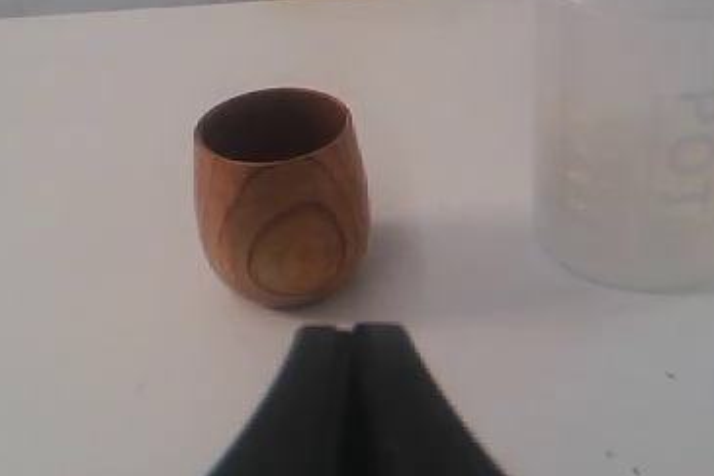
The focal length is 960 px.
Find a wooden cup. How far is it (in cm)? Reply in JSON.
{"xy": [278, 163], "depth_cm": 36.9}
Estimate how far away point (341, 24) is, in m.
0.671
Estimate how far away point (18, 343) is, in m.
0.401
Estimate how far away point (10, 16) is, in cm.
74.2
